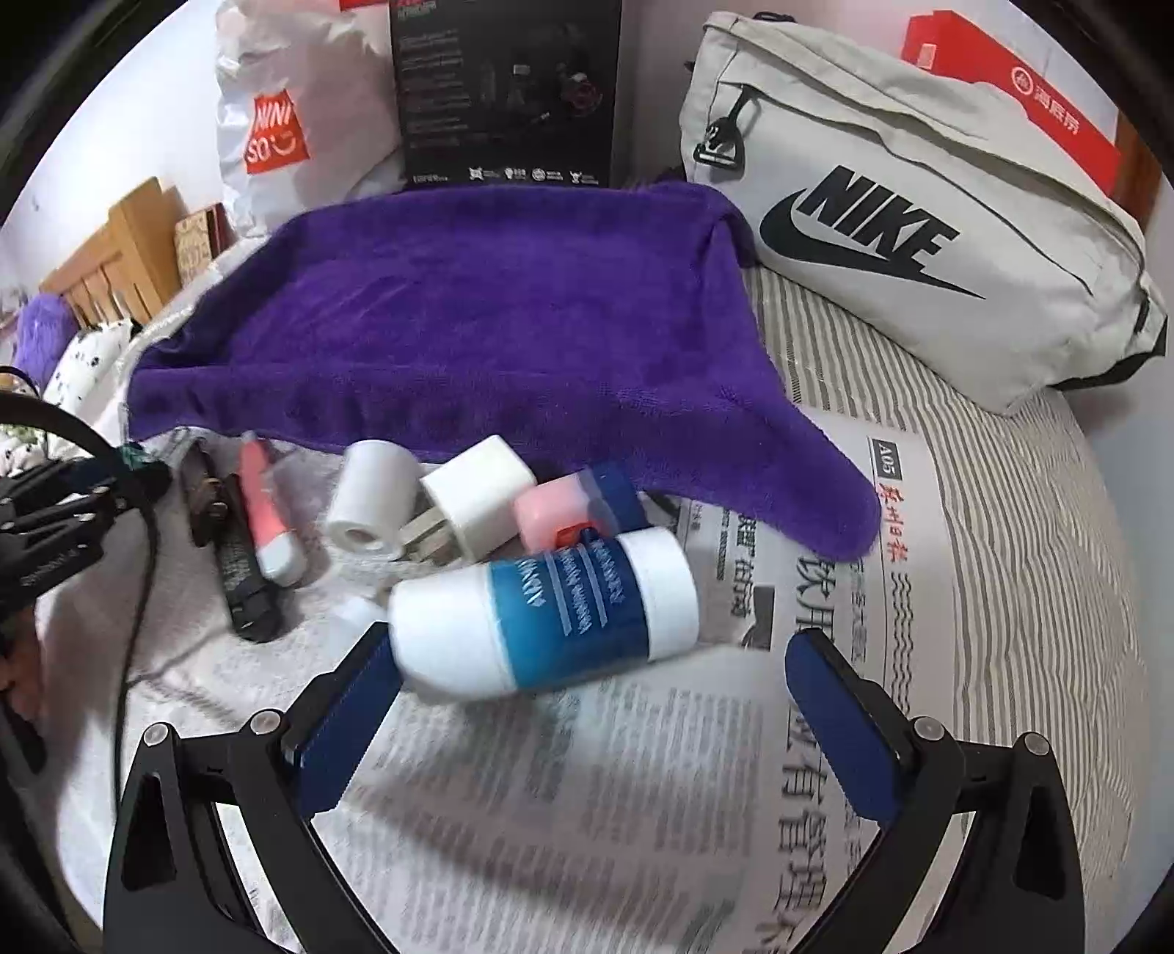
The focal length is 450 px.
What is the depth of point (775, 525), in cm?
15.1
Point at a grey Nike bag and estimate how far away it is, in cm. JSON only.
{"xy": [916, 243], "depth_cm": 17.7}
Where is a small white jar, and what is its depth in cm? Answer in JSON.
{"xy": [367, 496], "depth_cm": 12.7}
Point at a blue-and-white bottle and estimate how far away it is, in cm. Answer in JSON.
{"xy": [544, 610], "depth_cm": 10.2}
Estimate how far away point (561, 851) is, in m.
0.093
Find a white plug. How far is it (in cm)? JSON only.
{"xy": [478, 496], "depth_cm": 13.0}
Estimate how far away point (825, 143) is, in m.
0.180
